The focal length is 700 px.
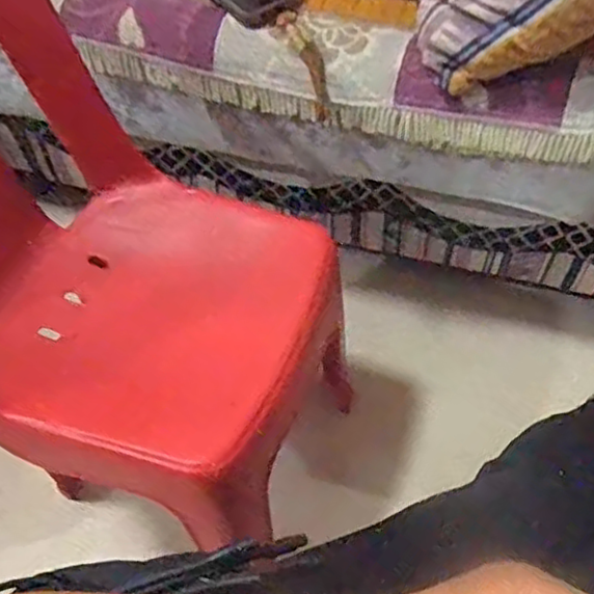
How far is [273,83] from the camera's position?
2.667 ft

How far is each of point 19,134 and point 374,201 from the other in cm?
49.3

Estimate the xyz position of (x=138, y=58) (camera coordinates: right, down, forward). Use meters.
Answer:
(-0.166, -0.246, 0.861)

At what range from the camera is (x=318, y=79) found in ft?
2.63

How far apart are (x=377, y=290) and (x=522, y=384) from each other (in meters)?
0.28

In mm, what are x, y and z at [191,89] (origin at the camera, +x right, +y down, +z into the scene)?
(-112, -219, 871)

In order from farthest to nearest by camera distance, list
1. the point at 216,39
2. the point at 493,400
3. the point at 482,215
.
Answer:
the point at 493,400
the point at 482,215
the point at 216,39

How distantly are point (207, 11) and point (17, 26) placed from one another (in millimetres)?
199

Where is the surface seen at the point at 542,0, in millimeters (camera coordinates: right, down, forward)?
(220, -251, 665)

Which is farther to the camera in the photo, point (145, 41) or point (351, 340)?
point (351, 340)

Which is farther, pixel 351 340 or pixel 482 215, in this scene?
pixel 351 340

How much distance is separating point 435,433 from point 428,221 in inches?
13.89

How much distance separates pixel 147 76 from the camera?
2.848ft

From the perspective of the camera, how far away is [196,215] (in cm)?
80.0

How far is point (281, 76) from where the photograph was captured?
811 mm

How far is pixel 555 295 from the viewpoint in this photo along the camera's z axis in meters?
1.02

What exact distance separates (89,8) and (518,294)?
648mm

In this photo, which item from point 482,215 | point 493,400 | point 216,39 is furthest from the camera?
point 493,400

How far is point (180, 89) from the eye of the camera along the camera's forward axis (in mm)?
876

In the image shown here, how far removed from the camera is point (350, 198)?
1025 millimetres

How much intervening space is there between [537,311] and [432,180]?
282 mm

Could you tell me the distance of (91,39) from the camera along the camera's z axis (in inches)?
33.87
